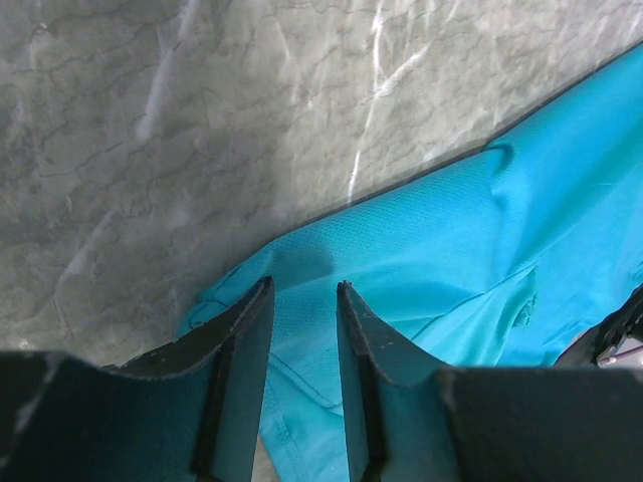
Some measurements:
- If you want to line up with the teal cloth located at x=507, y=251, is it a left or a right move?
- right
- would 40 mm of forward travel leave the gripper short of the teal cloth located at x=507, y=251
- yes
